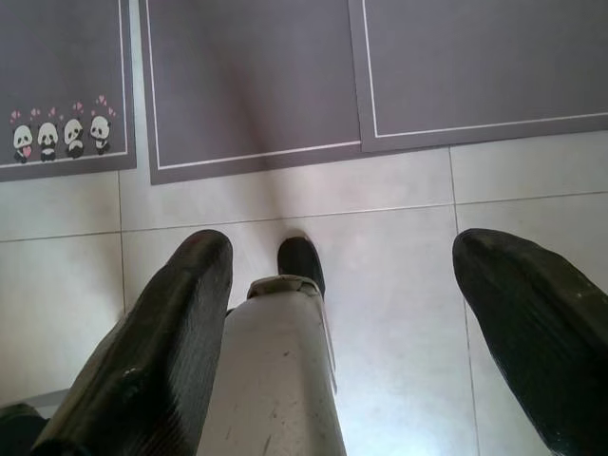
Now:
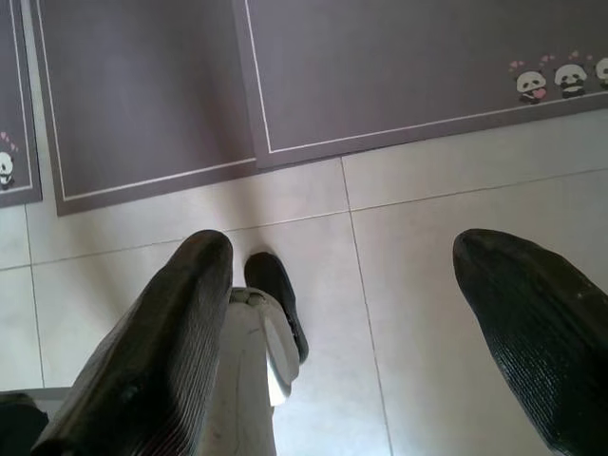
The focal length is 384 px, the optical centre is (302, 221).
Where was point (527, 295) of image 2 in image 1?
on the gripper
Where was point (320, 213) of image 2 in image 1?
[423, 203]
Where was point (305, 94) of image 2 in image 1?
[418, 78]
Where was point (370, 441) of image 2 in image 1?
[455, 440]
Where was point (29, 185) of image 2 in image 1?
[125, 151]
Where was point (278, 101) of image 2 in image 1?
[389, 83]
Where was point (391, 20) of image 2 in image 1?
[519, 4]
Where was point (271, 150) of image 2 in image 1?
[377, 135]
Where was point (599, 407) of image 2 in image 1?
on the gripper
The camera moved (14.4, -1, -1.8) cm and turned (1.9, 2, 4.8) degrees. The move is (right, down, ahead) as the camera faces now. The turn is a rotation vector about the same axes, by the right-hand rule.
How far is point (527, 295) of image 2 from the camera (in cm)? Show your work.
Same point in image 1: it moves with the camera, so can't triangulate
Depth: about 7.0 cm
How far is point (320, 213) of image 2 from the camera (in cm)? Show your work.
Same point in image 1: (423, 203)
Lens distortion: small
Without the rotation = (423, 203) rotated by (-1.9, -2, -4.8) degrees = (407, 206)
Disparity in x = 407 - 320 = 87 px
Pixels from centre = 407 - 302 = 105 px
Depth = (focal length * move right - pixels from centre * move ahead) / disparity = (384 * 14.4 - 105 * (-1.8)) / 87 = (5529.6 - (-189)) / 87 = 5718.6 / 87 = 65.7 cm
